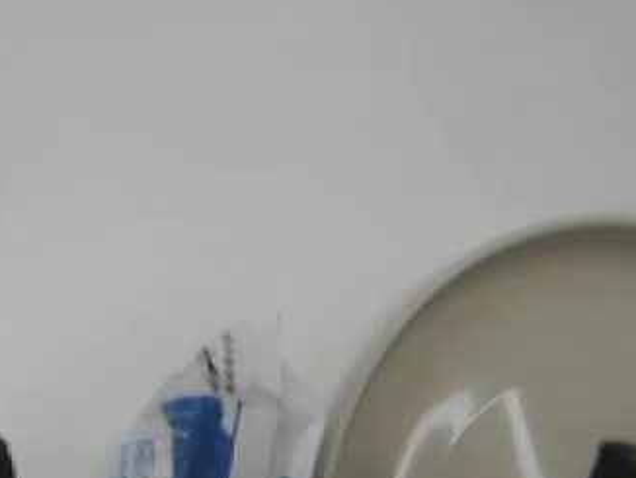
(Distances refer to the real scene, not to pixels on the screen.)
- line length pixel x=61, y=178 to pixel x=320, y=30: 96 mm.
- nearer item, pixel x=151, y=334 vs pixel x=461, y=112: Pixel x=151, y=334.
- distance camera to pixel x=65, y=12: 284 mm.
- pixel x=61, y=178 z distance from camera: 273 mm.
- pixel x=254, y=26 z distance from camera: 301 mm.
